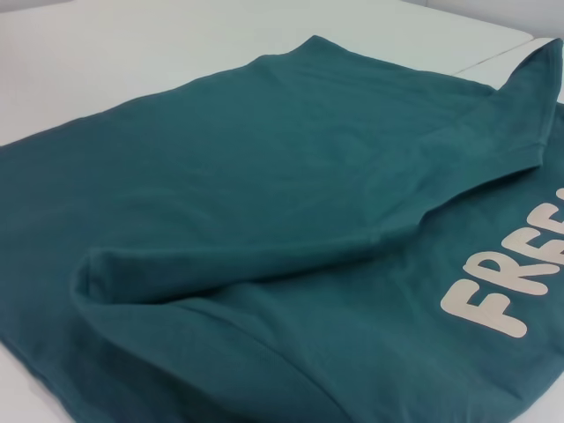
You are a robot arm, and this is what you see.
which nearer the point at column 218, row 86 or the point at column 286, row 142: the point at column 286, row 142
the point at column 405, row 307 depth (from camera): 12.2 inches
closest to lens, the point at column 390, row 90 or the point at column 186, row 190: the point at column 186, row 190
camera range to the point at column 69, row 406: 9.9 inches
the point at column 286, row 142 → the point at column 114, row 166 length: 5.8 inches
